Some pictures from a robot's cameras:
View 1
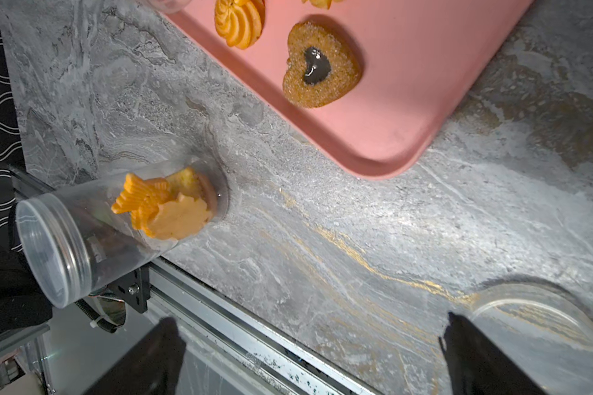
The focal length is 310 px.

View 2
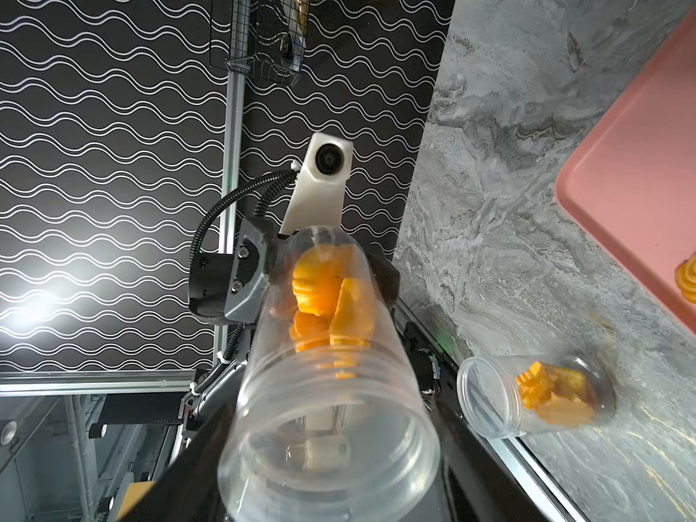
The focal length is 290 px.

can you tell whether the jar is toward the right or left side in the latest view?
right

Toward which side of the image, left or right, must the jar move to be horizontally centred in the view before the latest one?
right

